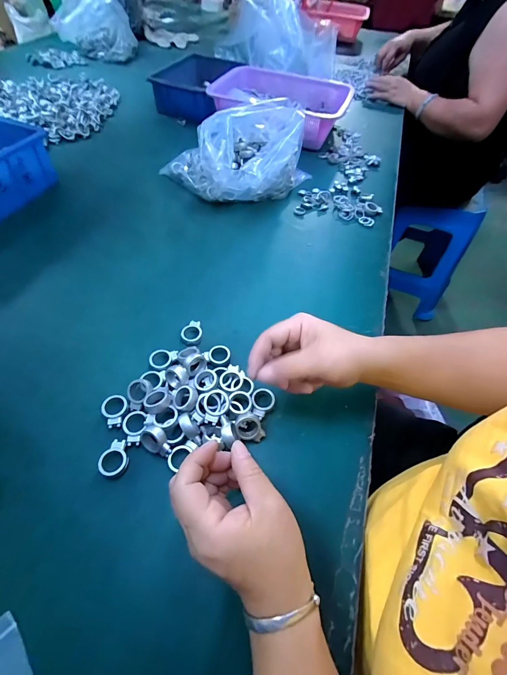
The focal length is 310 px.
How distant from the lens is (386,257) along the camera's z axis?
1.664 feet

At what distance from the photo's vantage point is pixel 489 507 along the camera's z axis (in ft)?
0.605

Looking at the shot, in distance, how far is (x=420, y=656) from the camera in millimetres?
157

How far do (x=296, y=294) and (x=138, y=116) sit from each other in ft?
2.266

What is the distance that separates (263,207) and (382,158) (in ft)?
1.078

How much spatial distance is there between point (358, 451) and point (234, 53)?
112.1 cm

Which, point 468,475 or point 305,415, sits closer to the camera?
point 468,475

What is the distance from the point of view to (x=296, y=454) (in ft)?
1.043

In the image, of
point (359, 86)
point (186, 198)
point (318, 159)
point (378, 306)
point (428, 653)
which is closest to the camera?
point (428, 653)

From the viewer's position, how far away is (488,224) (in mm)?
1768

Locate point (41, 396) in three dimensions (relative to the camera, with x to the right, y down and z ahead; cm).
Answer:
(-23.4, 6.6, 34.0)

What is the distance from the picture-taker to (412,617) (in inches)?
6.85

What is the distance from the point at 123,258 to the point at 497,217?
7.181 ft

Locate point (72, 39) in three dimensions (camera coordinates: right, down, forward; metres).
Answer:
(-0.565, -0.931, 0.961)

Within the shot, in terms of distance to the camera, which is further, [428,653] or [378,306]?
[378,306]

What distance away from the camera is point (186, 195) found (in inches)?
22.96

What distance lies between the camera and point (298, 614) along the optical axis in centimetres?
19.5

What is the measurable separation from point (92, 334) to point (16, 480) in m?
0.173

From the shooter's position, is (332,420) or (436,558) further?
(332,420)

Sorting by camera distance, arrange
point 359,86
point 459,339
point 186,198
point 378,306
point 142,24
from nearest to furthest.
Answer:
1. point 459,339
2. point 378,306
3. point 186,198
4. point 359,86
5. point 142,24

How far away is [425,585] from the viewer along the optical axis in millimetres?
183

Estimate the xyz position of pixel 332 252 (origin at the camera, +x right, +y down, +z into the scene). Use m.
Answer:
(0.134, -0.144, 0.519)

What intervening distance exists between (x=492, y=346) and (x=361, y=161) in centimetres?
55.9
